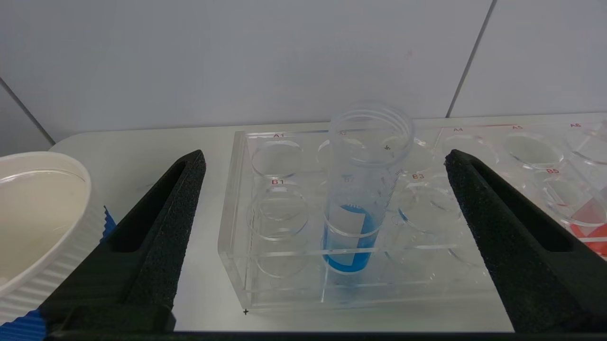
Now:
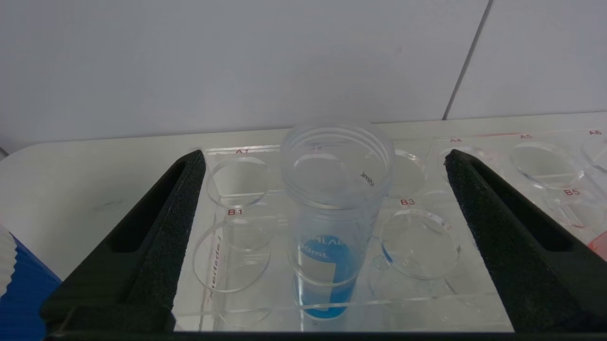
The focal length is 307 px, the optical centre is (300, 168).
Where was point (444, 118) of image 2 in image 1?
[447, 115]
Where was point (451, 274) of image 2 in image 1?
[454, 233]
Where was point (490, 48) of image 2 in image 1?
[487, 50]
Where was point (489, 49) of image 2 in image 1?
[486, 51]
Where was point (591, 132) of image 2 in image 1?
[571, 125]
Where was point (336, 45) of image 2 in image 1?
[358, 45]
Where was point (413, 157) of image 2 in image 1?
[422, 143]
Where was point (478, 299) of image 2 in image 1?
[476, 253]
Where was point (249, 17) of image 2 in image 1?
[287, 21]
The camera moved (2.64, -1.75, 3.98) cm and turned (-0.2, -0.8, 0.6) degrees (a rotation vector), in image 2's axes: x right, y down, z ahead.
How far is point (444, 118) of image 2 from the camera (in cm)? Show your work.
Match in image 1: (447, 115)
Lens distortion: small
With the camera's turn undone = (447, 115) rotated by (0.2, 0.8, -0.6) degrees = (452, 112)
Disparity in x = 452 - 444 = 8 px, too small to triangulate
Estimated depth ≈ 28.2 cm
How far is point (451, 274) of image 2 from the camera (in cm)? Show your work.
Match in image 1: (454, 233)
Lens distortion: small
With the camera's turn undone = (454, 233) rotated by (0.2, 0.8, -0.6) degrees = (460, 231)
Disparity in y = 231 - 274 = -43 px
Pixels from centre = 231 - 168 = 63 px
Depth = (focal length × move down - pixels from centre × move ahead) / disparity = (307 × (-1.75) - 63 × 3.98) / (-43) = (-537.25 - 250.74) / (-43) = -787.99 / (-43) = 18.3 cm
